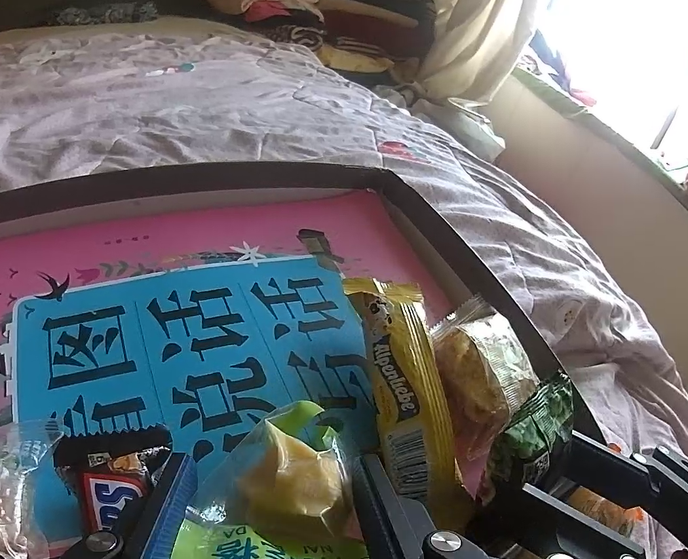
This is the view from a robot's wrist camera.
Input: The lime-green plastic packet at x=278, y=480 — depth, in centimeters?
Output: Approx. 9.6 cm
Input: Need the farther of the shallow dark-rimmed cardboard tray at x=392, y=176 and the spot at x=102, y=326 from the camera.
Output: The shallow dark-rimmed cardboard tray at x=392, y=176
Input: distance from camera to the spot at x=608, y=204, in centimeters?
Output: Approx. 133.3 cm
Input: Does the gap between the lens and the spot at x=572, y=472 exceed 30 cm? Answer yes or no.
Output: No
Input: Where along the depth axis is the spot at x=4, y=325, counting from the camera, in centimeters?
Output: Approx. 13.0 cm
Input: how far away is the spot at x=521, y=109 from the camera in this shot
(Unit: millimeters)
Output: Approx. 1567 mm
